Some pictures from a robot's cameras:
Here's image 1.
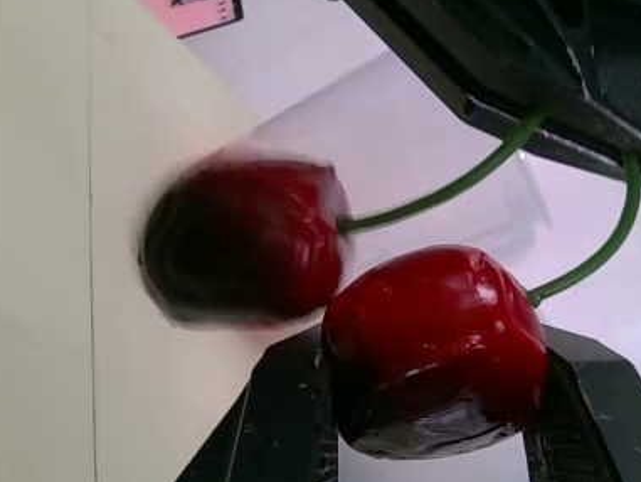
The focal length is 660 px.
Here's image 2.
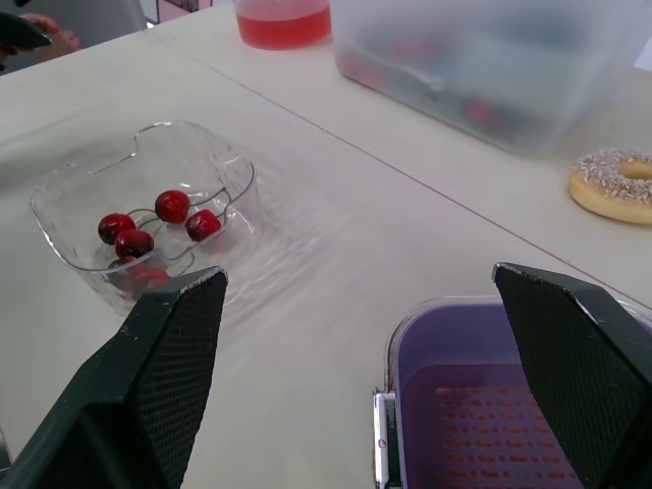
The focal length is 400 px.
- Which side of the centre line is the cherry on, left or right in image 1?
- Right.
